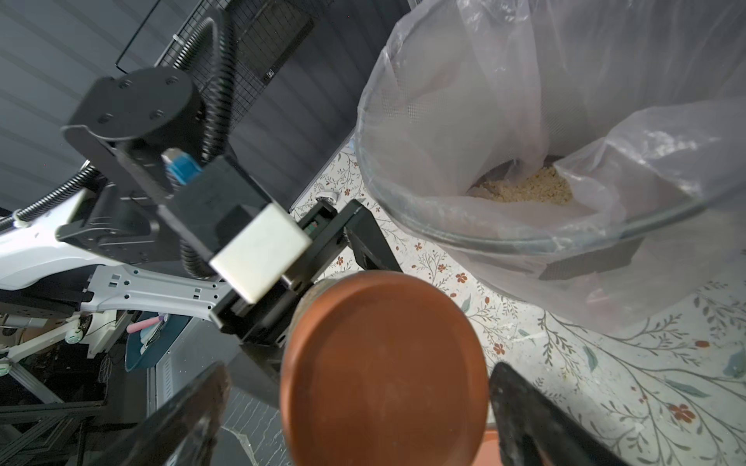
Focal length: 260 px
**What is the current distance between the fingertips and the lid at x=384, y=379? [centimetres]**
1.1

